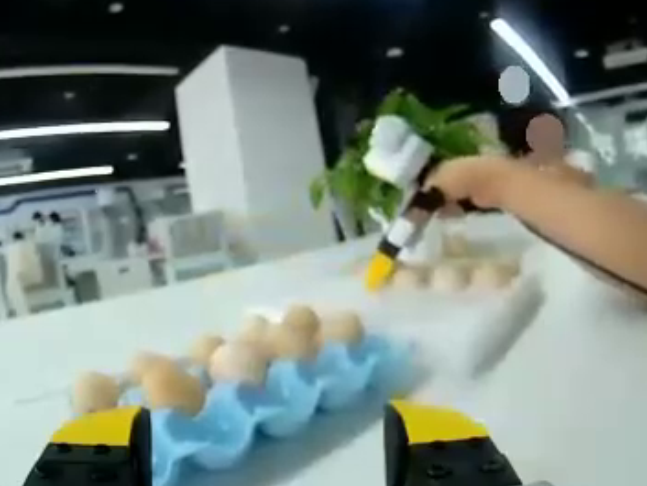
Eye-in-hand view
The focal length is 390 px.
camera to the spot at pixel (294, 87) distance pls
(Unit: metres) around 3.759m
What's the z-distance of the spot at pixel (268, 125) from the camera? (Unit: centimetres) around 354.0cm
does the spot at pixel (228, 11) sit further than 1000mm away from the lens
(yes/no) yes
